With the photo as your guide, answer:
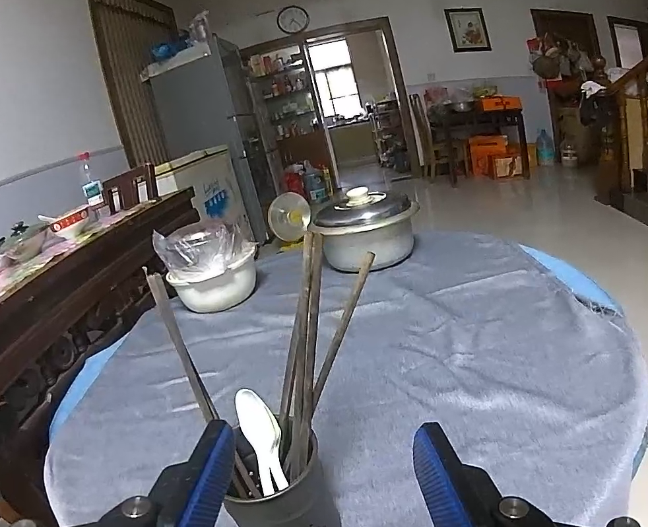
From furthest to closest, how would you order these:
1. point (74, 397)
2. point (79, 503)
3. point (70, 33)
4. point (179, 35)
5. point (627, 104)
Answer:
point (179, 35)
point (627, 104)
point (70, 33)
point (74, 397)
point (79, 503)

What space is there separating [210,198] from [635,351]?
2289 millimetres

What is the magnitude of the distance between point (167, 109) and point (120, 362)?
2913 millimetres

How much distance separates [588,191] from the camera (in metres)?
3.09

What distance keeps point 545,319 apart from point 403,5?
15.893 ft

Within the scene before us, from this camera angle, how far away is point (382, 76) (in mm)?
4638

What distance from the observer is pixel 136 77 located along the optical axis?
2781mm

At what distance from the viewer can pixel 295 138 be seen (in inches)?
188.73

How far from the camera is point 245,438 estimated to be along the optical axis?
270 millimetres

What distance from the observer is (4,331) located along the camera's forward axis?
0.47m

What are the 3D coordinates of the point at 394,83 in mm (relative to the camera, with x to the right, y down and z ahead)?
(832, -2187, 4506)

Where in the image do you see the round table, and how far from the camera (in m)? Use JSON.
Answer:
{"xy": [478, 358], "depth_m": 0.443}

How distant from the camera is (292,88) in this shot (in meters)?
4.67

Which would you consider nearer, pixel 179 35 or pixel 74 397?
pixel 74 397

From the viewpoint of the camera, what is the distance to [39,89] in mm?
1706

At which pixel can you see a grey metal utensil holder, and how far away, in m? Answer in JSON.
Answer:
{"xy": [290, 517], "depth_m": 0.220}

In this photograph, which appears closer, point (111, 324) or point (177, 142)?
point (111, 324)

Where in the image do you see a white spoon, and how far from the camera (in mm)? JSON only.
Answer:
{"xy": [261, 437], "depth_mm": 263}

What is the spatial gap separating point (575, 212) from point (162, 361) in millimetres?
2998

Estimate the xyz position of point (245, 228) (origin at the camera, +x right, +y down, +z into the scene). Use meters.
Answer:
(-0.567, -0.259, 2.924)
